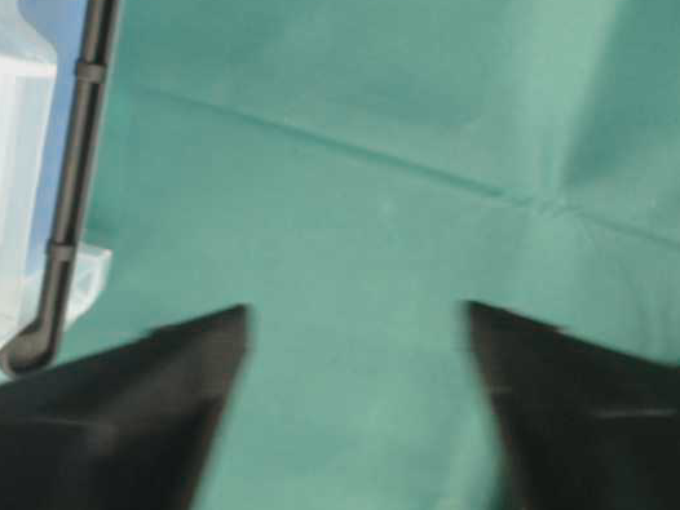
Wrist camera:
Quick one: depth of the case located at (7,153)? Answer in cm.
About 21.3 centimetres.
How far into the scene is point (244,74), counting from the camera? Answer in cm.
About 36.5 centimetres.
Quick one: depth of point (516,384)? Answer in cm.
About 12.9 centimetres.
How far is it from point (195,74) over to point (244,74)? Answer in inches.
About 0.8 inches.
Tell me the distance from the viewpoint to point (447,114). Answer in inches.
About 14.4 inches.
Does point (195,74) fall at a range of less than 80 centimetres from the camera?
Yes.
